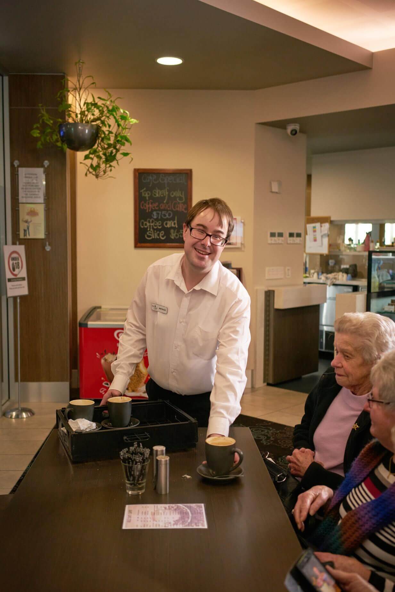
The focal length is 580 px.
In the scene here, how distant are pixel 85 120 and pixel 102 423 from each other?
342 centimetres

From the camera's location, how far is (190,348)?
2281mm

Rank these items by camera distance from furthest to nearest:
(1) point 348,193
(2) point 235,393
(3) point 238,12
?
(1) point 348,193, (3) point 238,12, (2) point 235,393

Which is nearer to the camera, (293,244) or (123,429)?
(123,429)

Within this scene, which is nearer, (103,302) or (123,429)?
(123,429)

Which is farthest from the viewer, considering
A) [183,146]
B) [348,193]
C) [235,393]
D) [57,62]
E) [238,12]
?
[348,193]

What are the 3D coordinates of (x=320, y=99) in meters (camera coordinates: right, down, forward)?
(1.13, -1.80, 5.29)

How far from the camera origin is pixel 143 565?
50.8 inches

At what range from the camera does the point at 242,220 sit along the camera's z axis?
5.78m

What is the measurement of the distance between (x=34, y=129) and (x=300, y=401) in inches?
137

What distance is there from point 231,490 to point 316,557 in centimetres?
51

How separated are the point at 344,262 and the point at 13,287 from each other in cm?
523

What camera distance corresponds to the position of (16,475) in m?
3.62

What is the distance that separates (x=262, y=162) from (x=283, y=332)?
69.9 inches

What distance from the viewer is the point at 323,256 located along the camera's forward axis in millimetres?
8836

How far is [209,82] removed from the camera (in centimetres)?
530

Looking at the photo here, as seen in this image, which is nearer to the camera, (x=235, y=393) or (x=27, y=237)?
(x=235, y=393)

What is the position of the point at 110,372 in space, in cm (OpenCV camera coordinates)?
(-75, 66, 495)

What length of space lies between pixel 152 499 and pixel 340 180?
294 inches

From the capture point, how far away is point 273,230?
19.9 feet

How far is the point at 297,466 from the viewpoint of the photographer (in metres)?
2.12

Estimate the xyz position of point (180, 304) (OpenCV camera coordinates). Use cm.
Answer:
(-7, 4, 234)

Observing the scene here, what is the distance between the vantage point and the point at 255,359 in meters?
5.97
